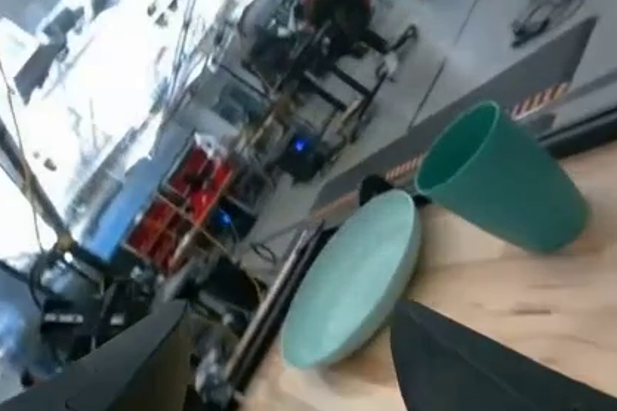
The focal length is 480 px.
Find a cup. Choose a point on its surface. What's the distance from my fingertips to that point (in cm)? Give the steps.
Where the fingertips would meet: at (293, 320), depth ~ 10.9 cm
Cup: at (502, 179), depth ~ 32.5 cm
Forward = object depth - fingertip depth = 32.5 - 10.9 = 21.6 cm
Right of the fingertips ~ 16.5 cm
Down from the fingertips ~ -5.9 cm
Distance = sqrt(forward**2 + right**2 + down**2) = sqrt(21.6**2 + 16.5**2 + (-5.9)**2) = 27.8 cm
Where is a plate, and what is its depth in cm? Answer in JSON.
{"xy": [354, 283], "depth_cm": 64.2}
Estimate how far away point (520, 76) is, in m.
3.052
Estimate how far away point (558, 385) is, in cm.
6.5
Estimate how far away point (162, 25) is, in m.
4.590
